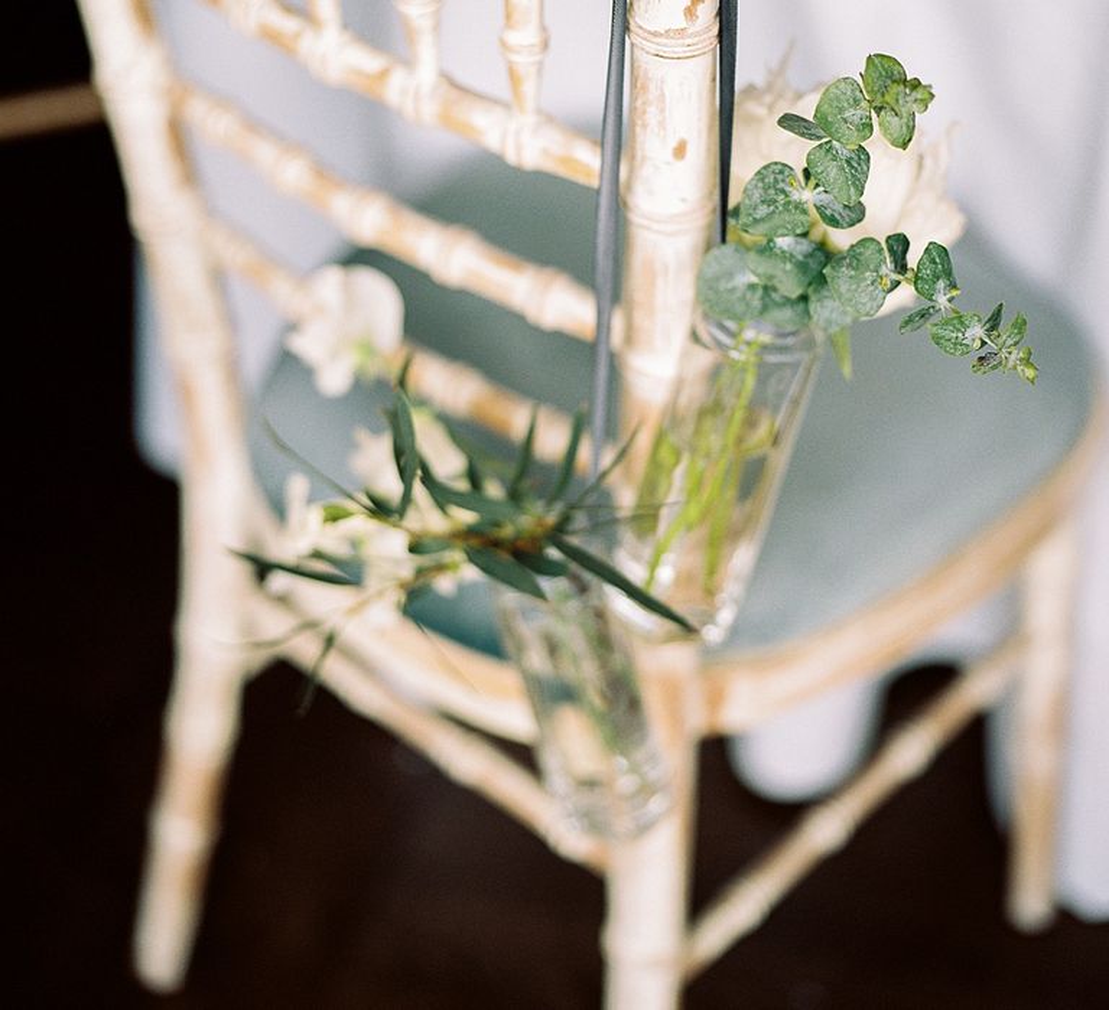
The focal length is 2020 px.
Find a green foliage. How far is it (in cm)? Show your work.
Pixel: (831, 201)
Edge pixels: (779, 117), (978, 371)
Size in the image = sqrt((978 - 779)^2 + (371 - 117)^2) = 323 px
True size: about 10.7 cm
Distance from the camera = focal length * true size / size in the image = 2020 * 10.7 / 323 = 66.9 cm
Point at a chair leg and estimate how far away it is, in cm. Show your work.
Pixel: (1040, 727)
Edge pixels: (1025, 929), (1060, 525)
Size in the image = sqrt((1060 - 1025)^2 + (929 - 525)^2) = 406 px
True size: about 25.0 cm
Distance from the camera = focal length * true size / size in the image = 2020 * 25.0 / 406 = 124.4 cm
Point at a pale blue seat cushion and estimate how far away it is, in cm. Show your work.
Pixel: (849, 442)
Edge pixels: (283, 355), (1051, 465)
Size in the image = sqrt((1051 - 283)^2 + (465 - 355)^2) = 776 px
True size: about 38.5 cm
Distance from the camera = focal length * true size / size in the image = 2020 * 38.5 / 776 = 100.2 cm
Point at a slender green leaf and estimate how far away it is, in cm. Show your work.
Pixel: (618, 580)
Edge pixels: (552, 537), (695, 631)
Size in the image = sqrt((695 - 552)^2 + (631 - 537)^2) = 171 px
True size: about 6.4 cm
Distance from the camera = focal length * true size / size in the image = 2020 * 6.4 / 171 = 75.6 cm
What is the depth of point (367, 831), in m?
1.450
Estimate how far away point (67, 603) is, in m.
1.644
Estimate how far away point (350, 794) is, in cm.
148.0
